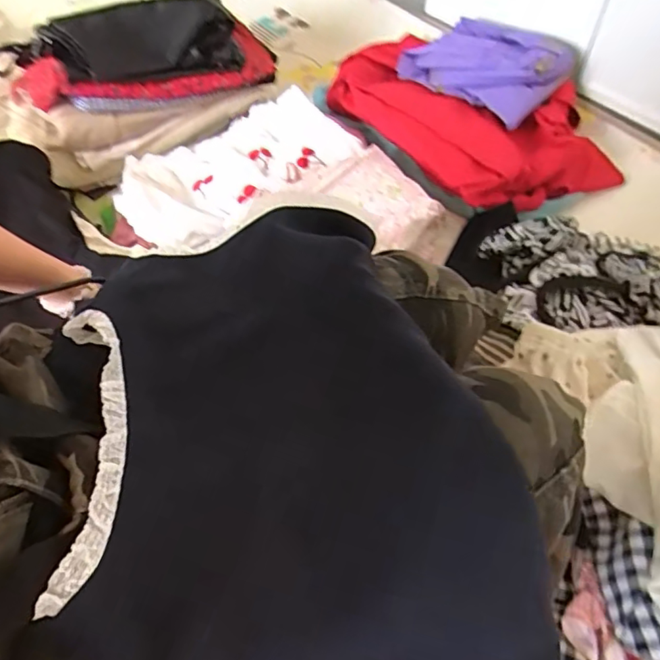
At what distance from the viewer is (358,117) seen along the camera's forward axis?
3.403 feet

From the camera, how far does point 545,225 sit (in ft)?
2.50

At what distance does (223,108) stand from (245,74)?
0.263ft

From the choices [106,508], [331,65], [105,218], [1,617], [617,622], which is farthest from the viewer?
[331,65]

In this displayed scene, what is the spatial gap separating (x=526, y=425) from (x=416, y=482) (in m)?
0.07

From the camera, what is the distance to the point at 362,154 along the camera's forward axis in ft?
3.02

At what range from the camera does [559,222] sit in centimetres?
75.2

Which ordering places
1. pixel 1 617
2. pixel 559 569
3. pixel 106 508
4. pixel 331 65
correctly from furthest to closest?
pixel 331 65, pixel 559 569, pixel 106 508, pixel 1 617

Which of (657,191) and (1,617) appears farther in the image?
(657,191)

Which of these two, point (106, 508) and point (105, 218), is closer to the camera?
point (106, 508)

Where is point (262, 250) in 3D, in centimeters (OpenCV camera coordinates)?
(-5.3, -6.3, 42.1)

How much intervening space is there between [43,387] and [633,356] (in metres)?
0.53

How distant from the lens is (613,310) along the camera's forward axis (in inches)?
25.09

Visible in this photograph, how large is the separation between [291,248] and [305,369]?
0.10 meters

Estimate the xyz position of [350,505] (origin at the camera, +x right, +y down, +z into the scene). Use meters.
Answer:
(0.012, 0.102, 0.310)

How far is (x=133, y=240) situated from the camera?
874 millimetres

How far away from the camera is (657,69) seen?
94.9cm

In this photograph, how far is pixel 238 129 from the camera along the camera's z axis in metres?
1.02

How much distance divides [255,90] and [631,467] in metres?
0.95

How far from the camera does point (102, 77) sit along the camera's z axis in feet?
3.00

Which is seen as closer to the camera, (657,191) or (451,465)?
(451,465)

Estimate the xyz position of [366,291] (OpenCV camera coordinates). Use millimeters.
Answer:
(26, -27, 376)

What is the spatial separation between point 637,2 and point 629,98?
0.25 meters
